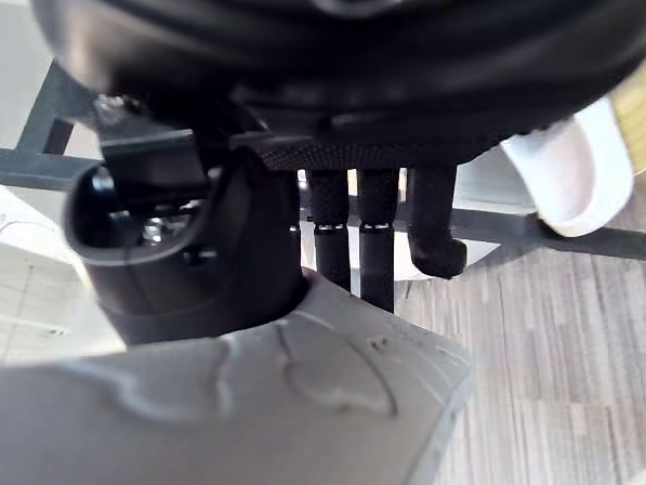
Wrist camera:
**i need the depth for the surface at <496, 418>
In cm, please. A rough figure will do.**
95

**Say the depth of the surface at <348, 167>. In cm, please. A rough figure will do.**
8

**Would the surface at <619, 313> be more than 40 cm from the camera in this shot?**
yes

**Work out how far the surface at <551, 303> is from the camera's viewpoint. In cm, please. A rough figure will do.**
81

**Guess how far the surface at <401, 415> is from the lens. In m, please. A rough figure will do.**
0.07

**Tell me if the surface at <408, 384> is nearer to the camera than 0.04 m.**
no

